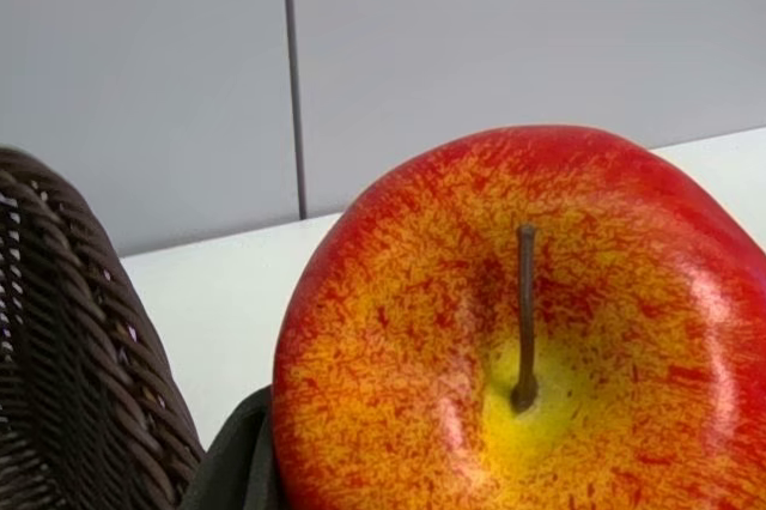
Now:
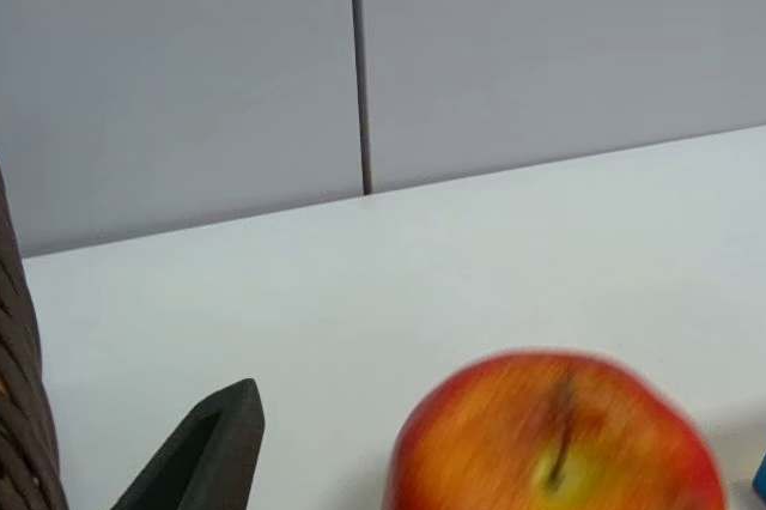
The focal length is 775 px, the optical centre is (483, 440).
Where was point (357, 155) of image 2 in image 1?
[293, 183]
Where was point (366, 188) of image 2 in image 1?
[302, 213]
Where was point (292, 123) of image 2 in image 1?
[235, 161]
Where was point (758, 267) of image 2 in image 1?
hidden
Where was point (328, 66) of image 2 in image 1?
[265, 114]
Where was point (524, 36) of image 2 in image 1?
[428, 86]
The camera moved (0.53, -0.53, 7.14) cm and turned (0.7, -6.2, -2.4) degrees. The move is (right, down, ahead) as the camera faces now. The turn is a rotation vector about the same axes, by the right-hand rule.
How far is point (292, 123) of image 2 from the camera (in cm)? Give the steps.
In image 1: (235, 161)
Lens distortion: small
Corrected for the turn = (235, 161) rotated by (-0.7, 6.2, 2.4) degrees = (337, 171)
Shift in y = 171 - 123 = 48 px
Pixels from centre = 171 - 440 = -269 px
Depth = (focal length * move down - pixels from centre * move ahead) / shift = (775 * (-0.53) - (-269) * 7.14) / 48 = (-410.75 - (-1920.66)) / 48 = 1509.91 / 48 = 31.5 cm
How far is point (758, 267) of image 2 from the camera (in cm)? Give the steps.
In image 1: hidden, so can't triangulate
Depth ~ 33.1 cm
